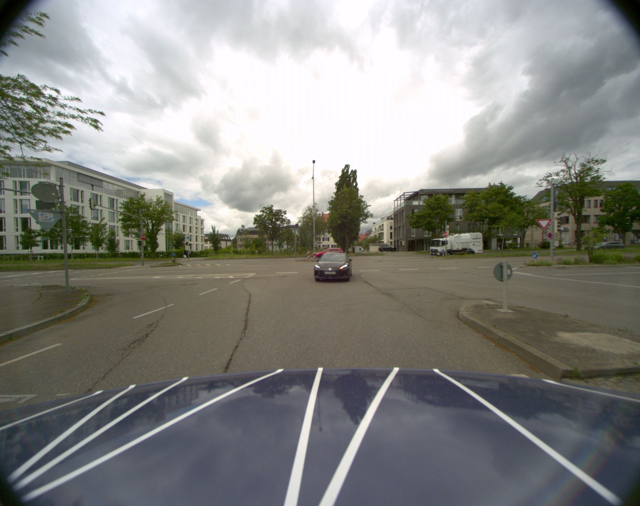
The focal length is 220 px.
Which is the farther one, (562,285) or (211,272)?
(211,272)

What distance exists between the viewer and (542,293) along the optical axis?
6.96 metres

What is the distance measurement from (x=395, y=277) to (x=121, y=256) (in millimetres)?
51918

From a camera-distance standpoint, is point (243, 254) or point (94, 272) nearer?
point (94, 272)

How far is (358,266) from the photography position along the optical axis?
57.6ft

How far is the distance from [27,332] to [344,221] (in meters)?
34.6

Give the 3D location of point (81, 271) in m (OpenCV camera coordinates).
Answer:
(-22.56, 1.54, 21.11)

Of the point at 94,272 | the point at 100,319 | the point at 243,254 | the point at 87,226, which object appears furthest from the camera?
the point at 243,254

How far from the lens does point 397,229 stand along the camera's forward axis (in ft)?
187

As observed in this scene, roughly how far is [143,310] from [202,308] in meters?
1.86

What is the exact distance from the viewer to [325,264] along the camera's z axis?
1183cm

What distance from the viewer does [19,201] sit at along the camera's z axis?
4339 centimetres

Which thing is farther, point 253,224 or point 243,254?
point 243,254

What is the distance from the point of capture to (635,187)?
130 feet

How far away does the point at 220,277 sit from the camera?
1520 cm

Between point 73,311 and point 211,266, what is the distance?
57.7 ft

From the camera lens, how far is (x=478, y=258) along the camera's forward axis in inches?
888

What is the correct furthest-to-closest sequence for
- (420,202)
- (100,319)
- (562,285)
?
(420,202) > (562,285) > (100,319)

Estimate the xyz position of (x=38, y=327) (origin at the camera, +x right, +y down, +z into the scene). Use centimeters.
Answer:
(-634, 161, 504)

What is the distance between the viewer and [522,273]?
11450 millimetres

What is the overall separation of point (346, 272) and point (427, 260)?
43.1 feet

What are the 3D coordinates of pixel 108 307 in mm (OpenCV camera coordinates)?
(-7100, 1724, 7489)

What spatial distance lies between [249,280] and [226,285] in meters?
1.90
